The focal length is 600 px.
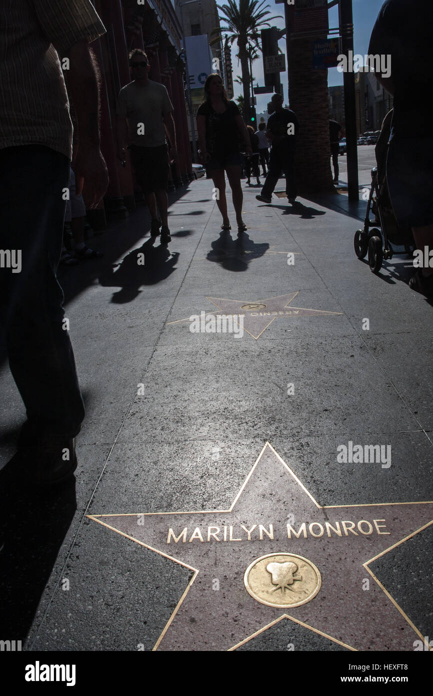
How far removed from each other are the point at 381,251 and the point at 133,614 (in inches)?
180

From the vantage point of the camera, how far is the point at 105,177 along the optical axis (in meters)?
2.62

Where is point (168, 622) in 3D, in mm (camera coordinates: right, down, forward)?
(-137, 780, 1705)

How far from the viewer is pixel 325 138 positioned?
15516 millimetres

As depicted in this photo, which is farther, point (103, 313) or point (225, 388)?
point (103, 313)

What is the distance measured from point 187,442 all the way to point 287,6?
13.8 metres

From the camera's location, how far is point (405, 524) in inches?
82.0

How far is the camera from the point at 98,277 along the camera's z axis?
21.7 feet

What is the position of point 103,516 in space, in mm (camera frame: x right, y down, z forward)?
(-422, 627, 2230)

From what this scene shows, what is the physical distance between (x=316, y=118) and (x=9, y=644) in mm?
15709

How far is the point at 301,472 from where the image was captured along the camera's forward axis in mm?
2445

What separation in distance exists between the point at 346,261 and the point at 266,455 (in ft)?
14.0

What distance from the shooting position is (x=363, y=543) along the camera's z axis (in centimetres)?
200

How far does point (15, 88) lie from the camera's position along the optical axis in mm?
2137

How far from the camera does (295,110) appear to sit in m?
15.7

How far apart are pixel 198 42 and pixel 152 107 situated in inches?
1691

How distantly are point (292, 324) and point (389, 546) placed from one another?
260cm

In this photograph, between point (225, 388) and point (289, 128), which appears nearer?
point (225, 388)

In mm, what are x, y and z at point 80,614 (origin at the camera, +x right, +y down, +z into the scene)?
(-399, 781, 1758)

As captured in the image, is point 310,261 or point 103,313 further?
point 310,261

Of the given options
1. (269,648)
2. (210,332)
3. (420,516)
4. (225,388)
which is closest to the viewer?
(269,648)

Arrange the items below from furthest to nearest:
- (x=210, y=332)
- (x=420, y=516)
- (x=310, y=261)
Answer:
1. (x=310, y=261)
2. (x=210, y=332)
3. (x=420, y=516)

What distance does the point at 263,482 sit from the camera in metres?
2.39
